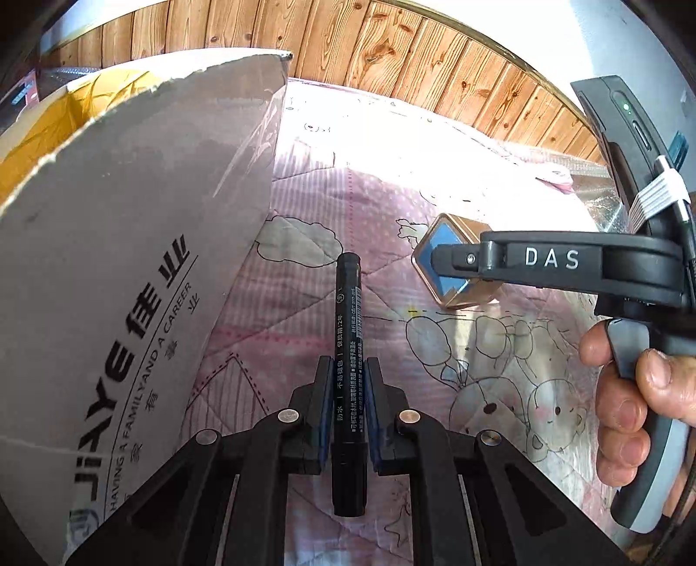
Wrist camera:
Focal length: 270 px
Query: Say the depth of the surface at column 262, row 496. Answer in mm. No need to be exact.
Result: Roughly 46 mm.
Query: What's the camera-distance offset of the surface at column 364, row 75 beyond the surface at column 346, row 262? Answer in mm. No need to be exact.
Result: The surface at column 364, row 75 is farther by 216 mm.
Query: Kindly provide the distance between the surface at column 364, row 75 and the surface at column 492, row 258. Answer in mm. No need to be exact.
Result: It comes to 469 mm.
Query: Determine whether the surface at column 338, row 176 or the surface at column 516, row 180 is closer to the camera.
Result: The surface at column 338, row 176.
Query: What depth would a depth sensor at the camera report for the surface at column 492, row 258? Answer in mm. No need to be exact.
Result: Somewhere near 91 mm.
